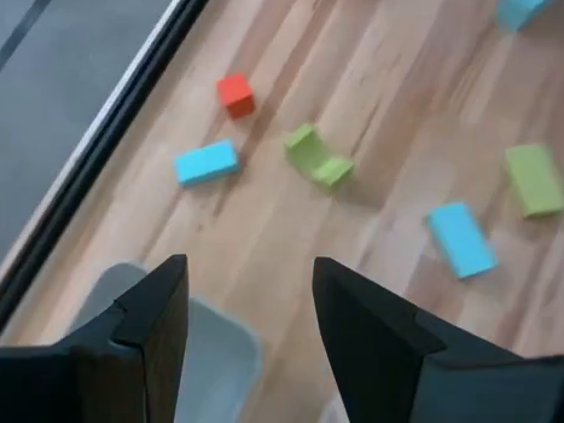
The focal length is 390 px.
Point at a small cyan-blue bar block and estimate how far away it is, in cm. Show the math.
Location: (454, 225)
Endpoints: (443, 206), (479, 272)
Size in the image = √((479 - 443)² + (272 - 206)²) = 75 px
True size ≈ 6.0 cm
Depth = focal length × true size / size in the image = 390 × 6.0 / 75 = 31.2 cm
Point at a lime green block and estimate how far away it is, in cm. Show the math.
Location: (534, 174)
Endpoints: (525, 145), (548, 213)
Size in the image = √((548 - 525)² + (213 - 145)²) = 72 px
True size ≈ 6.1 cm
Depth = focal length × true size / size in the image = 390 × 6.1 / 72 = 33.0 cm
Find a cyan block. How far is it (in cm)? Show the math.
Location: (209, 162)
Endpoints: (177, 172), (237, 153)
Size in the image = √((237 - 177)² + (172 - 153)²) = 63 px
True size ≈ 6.2 cm
Depth = focal length × true size / size in the image = 390 × 6.2 / 63 = 38.4 cm
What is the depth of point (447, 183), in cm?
35.3
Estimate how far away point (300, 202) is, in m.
0.373
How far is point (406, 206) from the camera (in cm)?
35.4
